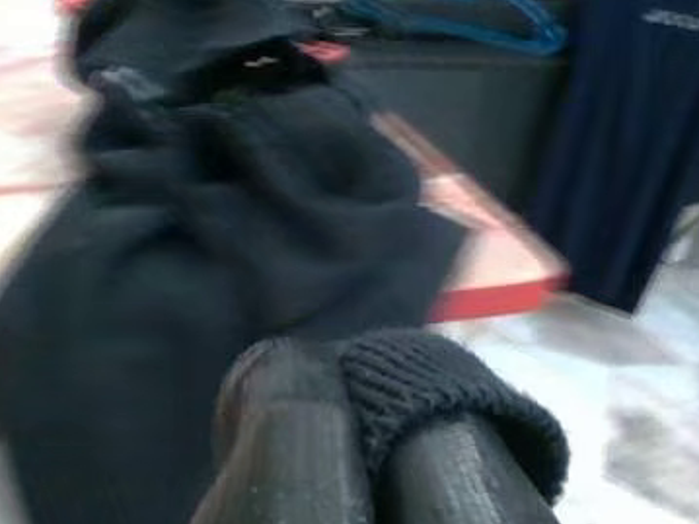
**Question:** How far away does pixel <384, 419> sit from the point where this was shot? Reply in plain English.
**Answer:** Roughly 6.9 centimetres from the viewpoint.

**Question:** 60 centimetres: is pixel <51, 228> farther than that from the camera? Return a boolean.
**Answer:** false

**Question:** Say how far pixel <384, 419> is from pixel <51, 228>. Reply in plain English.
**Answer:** Approximately 30.8 centimetres.

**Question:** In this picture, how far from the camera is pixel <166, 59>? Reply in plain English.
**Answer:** 41.7 centimetres or so.

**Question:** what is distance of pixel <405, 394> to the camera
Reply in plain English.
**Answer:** The depth is 7.1 centimetres.

